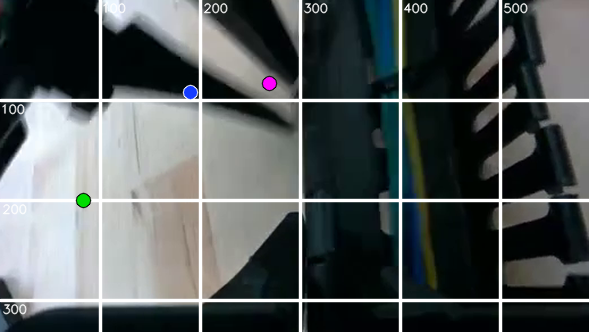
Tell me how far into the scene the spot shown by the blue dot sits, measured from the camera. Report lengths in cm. 12.3
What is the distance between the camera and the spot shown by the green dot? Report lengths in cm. 20.7
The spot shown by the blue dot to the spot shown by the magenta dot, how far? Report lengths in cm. 5.3
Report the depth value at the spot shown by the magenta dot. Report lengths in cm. 16.8
